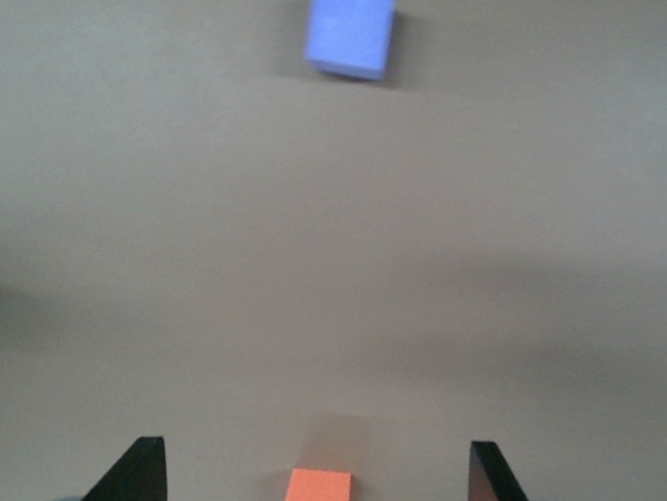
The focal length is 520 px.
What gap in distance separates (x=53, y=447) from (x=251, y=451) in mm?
208

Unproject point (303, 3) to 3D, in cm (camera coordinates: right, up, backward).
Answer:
(-2.5, 21.0, -44.5)

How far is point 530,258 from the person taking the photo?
47.6 cm

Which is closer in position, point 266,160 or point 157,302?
point 266,160

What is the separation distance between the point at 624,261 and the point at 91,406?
0.54 m

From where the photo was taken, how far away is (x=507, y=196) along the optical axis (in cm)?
46.6

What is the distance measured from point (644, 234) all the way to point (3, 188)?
595 mm

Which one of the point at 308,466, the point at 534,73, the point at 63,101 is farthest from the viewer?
the point at 308,466

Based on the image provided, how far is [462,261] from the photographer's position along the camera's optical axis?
480 millimetres

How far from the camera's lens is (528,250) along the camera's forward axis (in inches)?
18.70

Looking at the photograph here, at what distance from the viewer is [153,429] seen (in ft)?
1.75

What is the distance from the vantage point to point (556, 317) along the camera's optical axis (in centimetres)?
48.6

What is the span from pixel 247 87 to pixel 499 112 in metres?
0.22

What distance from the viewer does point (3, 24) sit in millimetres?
463

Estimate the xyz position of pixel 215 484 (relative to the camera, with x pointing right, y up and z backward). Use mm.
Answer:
(-124, -245, -543)

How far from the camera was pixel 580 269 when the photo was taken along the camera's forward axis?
475 mm

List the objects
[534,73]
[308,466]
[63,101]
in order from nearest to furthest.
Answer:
[534,73], [63,101], [308,466]

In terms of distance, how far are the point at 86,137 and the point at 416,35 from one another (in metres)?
0.31

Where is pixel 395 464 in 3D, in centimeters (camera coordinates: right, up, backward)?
(6.4, -22.0, -52.7)

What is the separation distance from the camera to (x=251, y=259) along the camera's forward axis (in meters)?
0.49

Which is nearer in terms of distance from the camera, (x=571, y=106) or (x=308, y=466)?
(x=571, y=106)

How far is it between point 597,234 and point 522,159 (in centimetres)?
10.1
